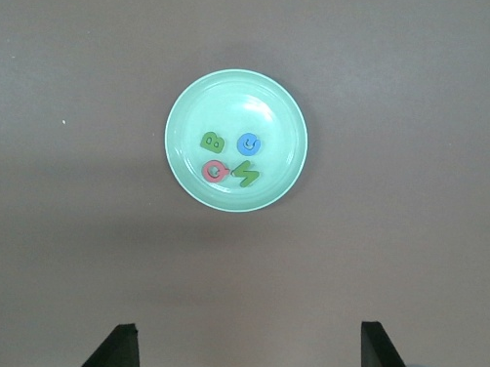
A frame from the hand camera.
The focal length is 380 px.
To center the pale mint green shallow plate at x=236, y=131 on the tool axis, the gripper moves 0.040m left and 0.102m up.
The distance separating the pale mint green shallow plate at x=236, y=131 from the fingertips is 0.409m.
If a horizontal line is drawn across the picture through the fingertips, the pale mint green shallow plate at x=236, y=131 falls above it.
